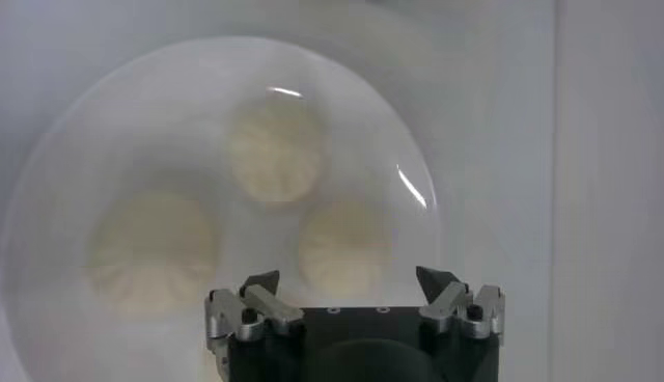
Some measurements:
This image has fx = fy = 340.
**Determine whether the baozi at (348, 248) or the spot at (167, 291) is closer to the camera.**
Closer: the spot at (167, 291)

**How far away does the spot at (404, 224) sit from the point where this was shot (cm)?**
Somewhere near 31.1 centimeters.

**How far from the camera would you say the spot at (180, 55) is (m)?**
Around 0.229 meters.

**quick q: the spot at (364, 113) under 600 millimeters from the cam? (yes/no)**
Yes.

